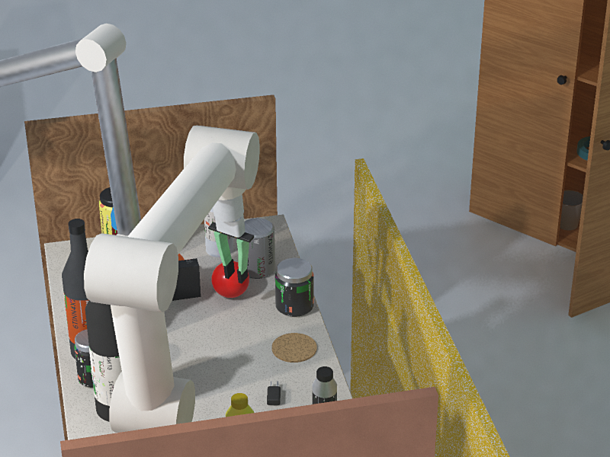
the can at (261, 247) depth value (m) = 2.99
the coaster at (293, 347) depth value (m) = 2.84
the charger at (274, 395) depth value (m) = 2.70
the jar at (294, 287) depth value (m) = 2.88
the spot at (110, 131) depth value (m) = 2.67
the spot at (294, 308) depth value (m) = 2.91
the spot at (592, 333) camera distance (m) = 4.02
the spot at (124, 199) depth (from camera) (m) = 2.75
